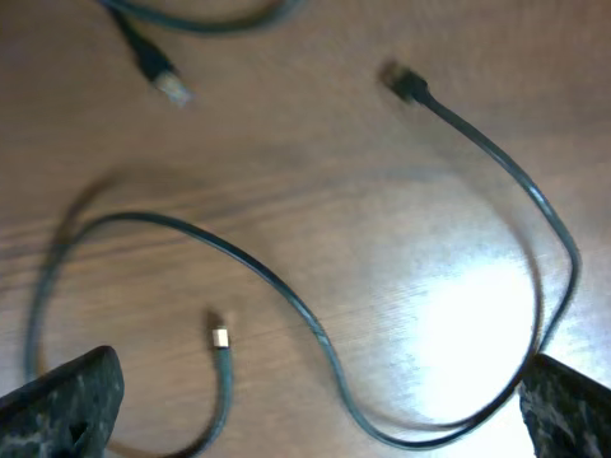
Of the spot at [84, 402] and the spot at [33, 29], the camera is closer to the spot at [84, 402].
From where the picture was taken, the spot at [458, 26] is about 23.8 centimeters away.
The z-distance from the camera to the spot at [595, 192] is 26.3 centimeters.
The spot at [458, 182] sits 25.6 centimeters from the camera.
The camera is separated from the spot at [477, 238] by 26.4 centimeters.
Seen from the camera, the spot at [283, 383] lies at a depth of 27.6 centimeters.
